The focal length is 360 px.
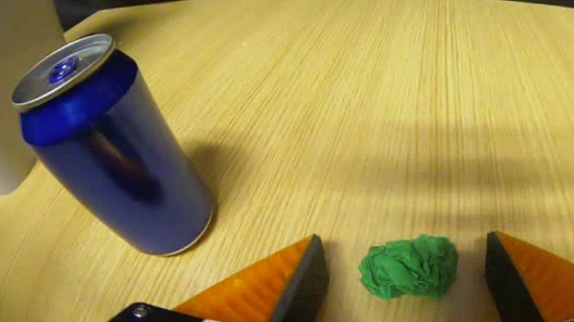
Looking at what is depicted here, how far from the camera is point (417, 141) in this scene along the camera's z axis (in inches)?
7.63

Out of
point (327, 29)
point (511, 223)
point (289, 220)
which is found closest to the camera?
point (511, 223)

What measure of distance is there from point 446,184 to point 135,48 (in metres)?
0.370

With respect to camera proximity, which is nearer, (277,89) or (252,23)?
(277,89)

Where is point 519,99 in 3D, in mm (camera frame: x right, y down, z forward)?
(158, -45, 195)

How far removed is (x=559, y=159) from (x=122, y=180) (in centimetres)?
22.6

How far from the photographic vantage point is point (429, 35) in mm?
268

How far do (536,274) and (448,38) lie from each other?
247 mm

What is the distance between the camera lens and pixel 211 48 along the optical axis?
32.4 cm

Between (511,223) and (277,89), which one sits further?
(277,89)

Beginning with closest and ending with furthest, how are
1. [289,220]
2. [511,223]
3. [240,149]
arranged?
[511,223] → [289,220] → [240,149]

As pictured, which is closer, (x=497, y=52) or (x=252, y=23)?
(x=497, y=52)

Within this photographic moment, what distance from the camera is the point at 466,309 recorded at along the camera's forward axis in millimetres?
124

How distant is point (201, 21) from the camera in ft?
1.242

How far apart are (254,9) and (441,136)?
0.947ft

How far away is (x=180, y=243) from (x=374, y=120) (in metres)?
0.143

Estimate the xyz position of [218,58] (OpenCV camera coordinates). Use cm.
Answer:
(-6.8, -10.4, 30.7)

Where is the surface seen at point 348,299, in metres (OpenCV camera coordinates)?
(0.023, 0.071, 0.144)

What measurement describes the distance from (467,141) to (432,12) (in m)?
0.197

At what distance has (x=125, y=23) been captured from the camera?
43.8 cm

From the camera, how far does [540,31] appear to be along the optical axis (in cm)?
24.0

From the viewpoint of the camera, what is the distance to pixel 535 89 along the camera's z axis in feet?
0.644

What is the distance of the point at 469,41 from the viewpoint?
9.84 inches
